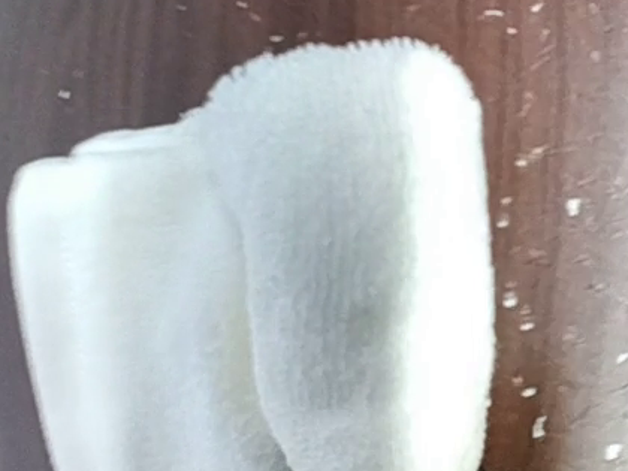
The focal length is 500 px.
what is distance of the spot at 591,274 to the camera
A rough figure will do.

0.09 meters

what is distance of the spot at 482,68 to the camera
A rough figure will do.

0.10 meters

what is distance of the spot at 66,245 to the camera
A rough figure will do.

0.14 meters

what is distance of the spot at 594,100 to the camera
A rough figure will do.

0.09 meters

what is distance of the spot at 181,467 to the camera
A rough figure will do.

0.12 meters

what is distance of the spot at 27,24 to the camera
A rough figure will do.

0.15 meters

